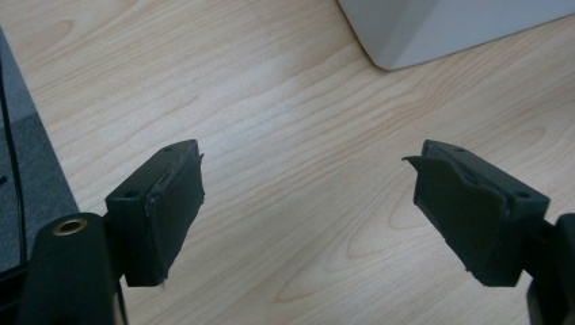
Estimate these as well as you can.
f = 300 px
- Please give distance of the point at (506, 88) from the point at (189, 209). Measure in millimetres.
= 227
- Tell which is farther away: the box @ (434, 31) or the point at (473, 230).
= box @ (434, 31)
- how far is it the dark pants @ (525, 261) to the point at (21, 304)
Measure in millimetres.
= No dark pants in this image.
